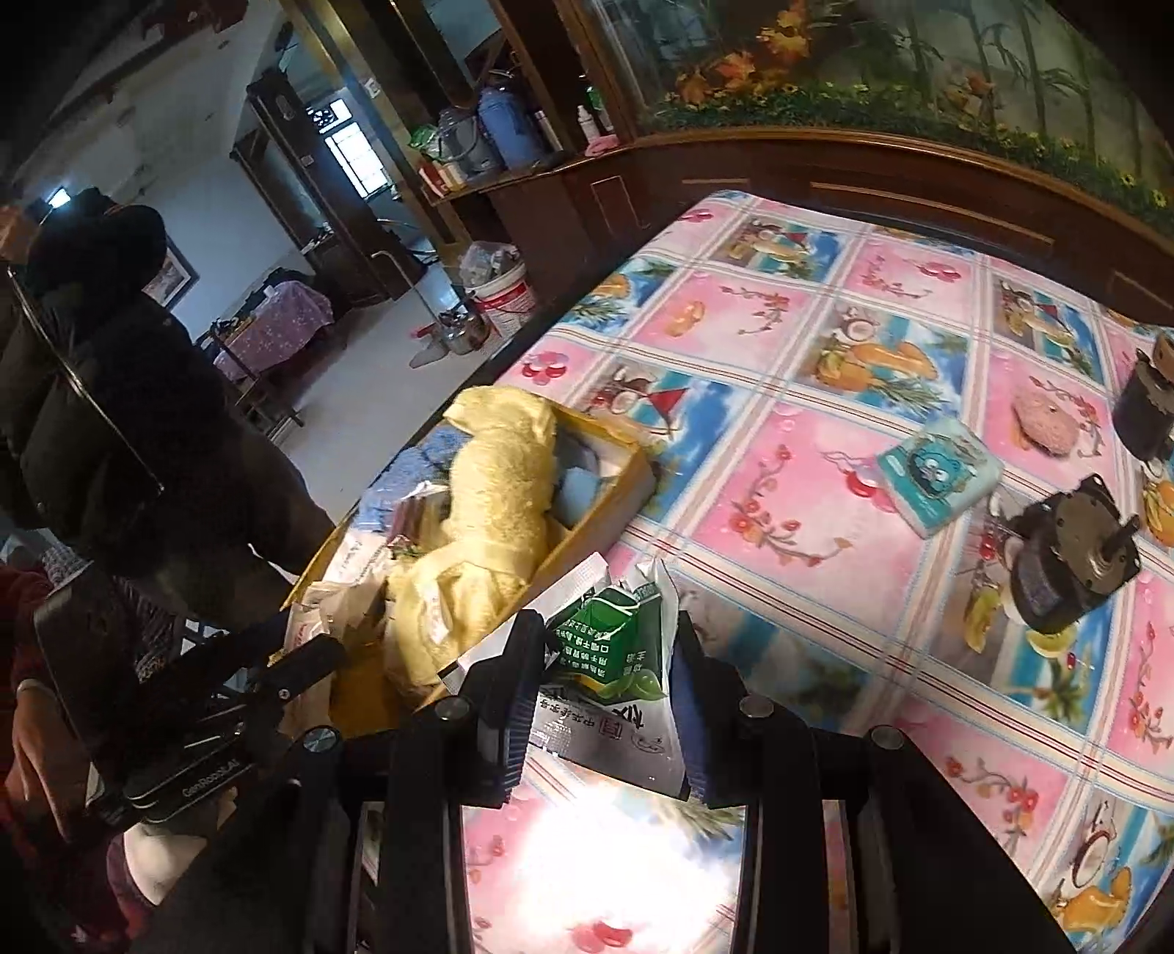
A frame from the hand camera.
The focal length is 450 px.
The cardboard box at pixel (x=360, y=700): which way does the green packet have to move to get there, right or left?
left

how far and which way, in camera directions (left/right, up/down, forward/back), is the cardboard box at pixel (x=360, y=700) from the yellow towel at pixel (x=454, y=594)?
left: 66 mm, down: 69 mm and back: 5 mm

quick depth q: does the green packet need to go farther from the cam or closer to the cam to get to the yellow towel at pixel (x=454, y=594)?
farther

